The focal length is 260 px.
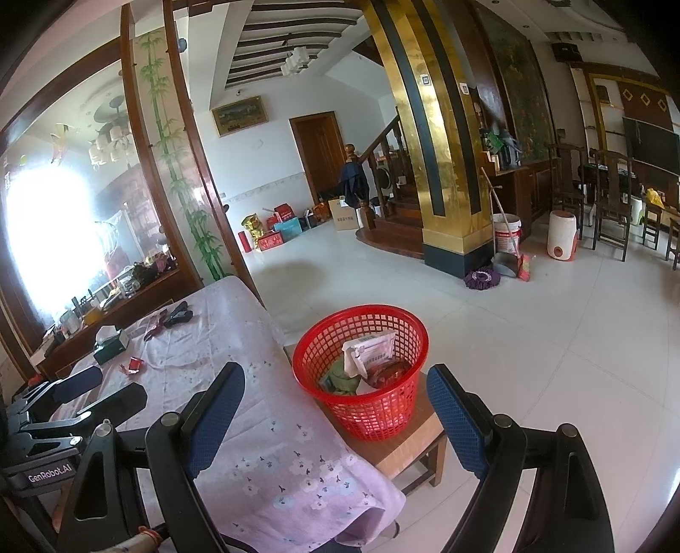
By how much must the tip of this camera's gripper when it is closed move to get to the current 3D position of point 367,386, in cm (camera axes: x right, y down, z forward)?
(4.8, 10.2, 24.0)

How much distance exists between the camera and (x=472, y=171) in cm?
159.4

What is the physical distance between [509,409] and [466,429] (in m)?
1.221

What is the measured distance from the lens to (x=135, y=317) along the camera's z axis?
3.193 feet

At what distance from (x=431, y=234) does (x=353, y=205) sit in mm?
1376

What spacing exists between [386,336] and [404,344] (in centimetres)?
5.4

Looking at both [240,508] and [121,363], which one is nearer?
[240,508]

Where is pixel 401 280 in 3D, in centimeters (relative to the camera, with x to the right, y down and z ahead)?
(57.0, -11.5, 218.6)

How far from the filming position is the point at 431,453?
0.561 meters

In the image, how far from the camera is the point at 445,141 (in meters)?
1.437

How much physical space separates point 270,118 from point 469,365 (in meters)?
4.928

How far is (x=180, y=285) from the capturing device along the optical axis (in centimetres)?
108.6

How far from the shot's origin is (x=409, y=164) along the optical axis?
10.272 feet

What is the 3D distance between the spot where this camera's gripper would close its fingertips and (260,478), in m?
0.242

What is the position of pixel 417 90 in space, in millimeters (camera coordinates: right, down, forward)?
(583, -1422, 1348)

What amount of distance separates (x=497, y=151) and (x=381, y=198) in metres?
1.745

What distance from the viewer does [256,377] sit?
1.416 feet

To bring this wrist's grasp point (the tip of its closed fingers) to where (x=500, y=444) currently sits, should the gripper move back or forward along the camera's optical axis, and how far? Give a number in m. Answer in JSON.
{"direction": "back", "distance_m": 0.067}

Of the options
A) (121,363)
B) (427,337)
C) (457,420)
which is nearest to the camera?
(457,420)

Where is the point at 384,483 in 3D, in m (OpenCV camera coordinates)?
(0.069, 0.262, 0.287)

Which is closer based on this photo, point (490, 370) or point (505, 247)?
point (490, 370)

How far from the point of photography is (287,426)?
1.041ft

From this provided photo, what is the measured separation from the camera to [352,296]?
2.178 metres

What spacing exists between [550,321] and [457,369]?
2.484 ft

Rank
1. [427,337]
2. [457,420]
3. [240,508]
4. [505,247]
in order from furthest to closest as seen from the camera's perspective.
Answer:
[505,247] > [427,337] > [240,508] > [457,420]

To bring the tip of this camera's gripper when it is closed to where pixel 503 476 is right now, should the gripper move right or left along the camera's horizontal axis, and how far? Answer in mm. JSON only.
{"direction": "right", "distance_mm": 48}
